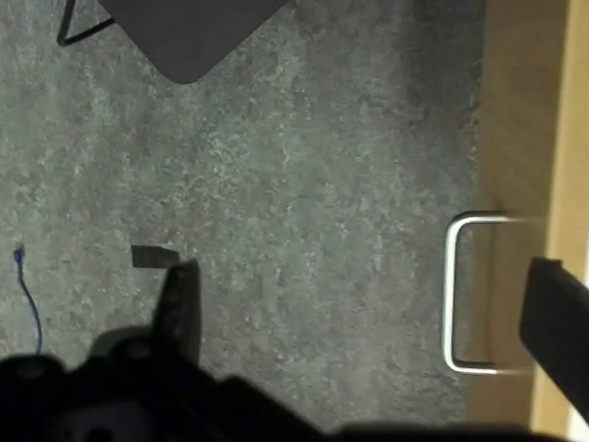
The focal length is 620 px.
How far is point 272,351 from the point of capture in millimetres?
1314

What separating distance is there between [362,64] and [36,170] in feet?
2.220

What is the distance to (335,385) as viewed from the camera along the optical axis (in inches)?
52.19

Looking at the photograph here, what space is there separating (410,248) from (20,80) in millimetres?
821

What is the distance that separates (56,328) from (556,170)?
1.269 metres

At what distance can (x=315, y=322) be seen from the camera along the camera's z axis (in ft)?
4.200

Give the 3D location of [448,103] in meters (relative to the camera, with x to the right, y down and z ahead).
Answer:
(0.268, -0.208, 1.112)

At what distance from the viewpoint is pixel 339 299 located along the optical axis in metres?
1.257

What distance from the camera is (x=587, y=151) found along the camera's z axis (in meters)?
0.280

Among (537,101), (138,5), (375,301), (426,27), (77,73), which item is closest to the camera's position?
(537,101)

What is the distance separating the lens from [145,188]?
1.212 meters

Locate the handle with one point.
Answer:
(448, 295)

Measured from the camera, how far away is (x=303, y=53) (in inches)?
43.32

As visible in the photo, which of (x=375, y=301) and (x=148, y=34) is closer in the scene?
(x=148, y=34)

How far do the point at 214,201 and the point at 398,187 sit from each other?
352mm

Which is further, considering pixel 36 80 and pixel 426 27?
pixel 36 80

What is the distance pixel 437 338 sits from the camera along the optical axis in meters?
1.267

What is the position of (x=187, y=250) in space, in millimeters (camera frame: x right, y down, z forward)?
(-220, 60, 1250)
